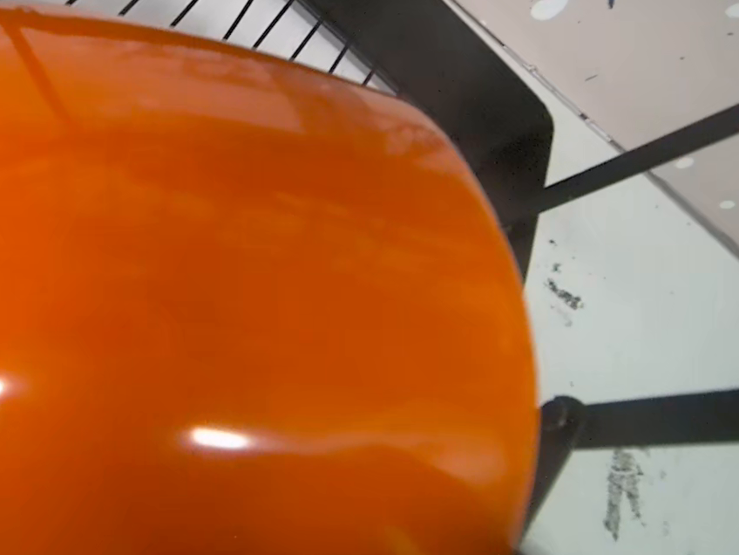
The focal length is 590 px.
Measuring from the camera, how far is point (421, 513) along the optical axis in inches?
2.67

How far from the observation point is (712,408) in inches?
6.54

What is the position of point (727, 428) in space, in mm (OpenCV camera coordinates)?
(72, 28, 163)

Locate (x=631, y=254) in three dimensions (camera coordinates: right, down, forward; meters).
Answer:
(0.157, -0.019, 0.450)

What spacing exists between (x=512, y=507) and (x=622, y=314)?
369 millimetres

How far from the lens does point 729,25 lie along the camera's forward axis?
449mm

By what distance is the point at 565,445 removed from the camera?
0.601ft

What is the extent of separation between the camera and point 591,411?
0.18 meters

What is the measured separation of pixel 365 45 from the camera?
30.1 cm

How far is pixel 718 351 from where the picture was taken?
479mm

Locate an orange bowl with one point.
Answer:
[158, 366]

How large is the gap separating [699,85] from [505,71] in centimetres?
25.0

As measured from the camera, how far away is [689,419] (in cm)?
16.9

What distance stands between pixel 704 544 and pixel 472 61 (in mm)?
270
